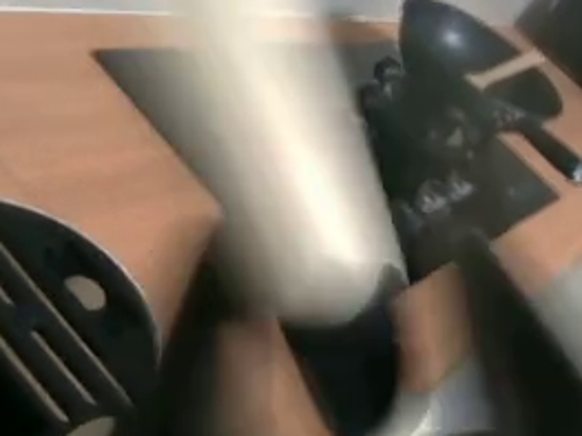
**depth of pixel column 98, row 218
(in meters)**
0.633 m

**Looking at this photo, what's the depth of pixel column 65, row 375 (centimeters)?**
26.8 cm

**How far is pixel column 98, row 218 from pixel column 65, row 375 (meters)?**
0.379 m

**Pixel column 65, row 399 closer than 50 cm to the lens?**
Yes

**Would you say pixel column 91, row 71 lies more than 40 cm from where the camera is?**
Yes

